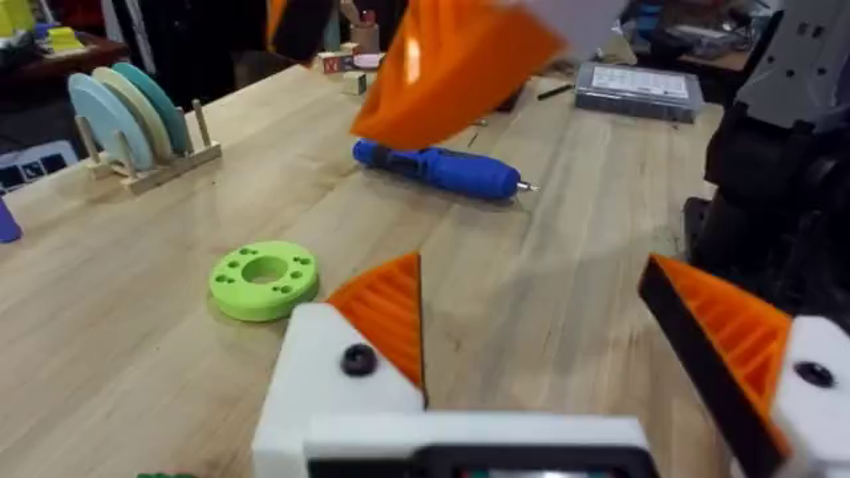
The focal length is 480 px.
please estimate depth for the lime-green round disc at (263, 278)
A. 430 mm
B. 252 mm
A.
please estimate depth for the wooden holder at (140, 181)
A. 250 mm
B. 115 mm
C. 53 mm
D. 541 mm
D.
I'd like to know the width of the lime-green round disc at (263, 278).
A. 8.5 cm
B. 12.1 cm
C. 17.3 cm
A.
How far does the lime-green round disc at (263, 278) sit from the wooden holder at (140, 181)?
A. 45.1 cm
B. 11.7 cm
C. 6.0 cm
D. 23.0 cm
D.
